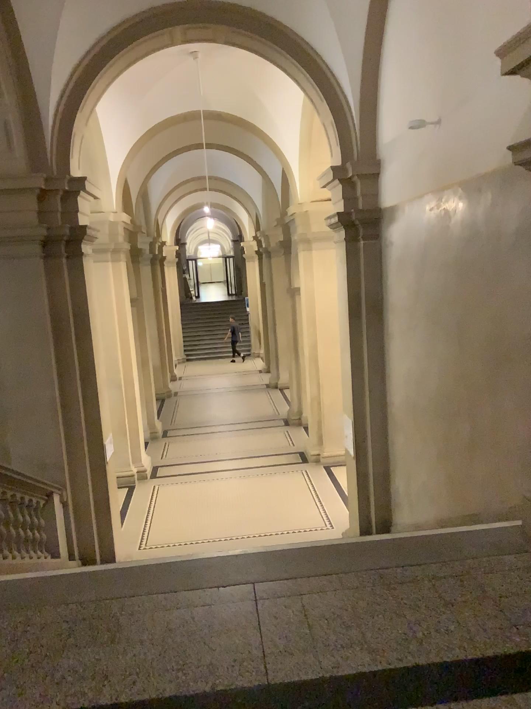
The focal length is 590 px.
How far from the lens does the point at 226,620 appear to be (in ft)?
8.19

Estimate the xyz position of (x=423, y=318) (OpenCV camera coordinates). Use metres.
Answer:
(1.32, -0.29, 4.98)

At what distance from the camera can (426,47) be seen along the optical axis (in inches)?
171

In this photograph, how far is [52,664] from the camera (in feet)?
7.52

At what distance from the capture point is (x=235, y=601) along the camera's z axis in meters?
2.64

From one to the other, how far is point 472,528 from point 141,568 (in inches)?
69.3

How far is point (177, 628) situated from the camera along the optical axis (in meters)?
2.46

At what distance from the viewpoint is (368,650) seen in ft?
7.37

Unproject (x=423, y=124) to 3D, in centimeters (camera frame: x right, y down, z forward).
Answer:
(119, -173, 449)

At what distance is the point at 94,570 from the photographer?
296 centimetres

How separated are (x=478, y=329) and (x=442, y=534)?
1.61m

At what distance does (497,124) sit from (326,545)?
2.72m

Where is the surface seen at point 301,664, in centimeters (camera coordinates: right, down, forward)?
(13, 116, 220)

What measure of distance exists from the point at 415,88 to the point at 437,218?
1.00m

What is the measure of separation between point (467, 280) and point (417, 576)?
2257 millimetres

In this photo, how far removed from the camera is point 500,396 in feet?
13.1

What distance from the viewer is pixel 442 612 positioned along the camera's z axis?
2.45m
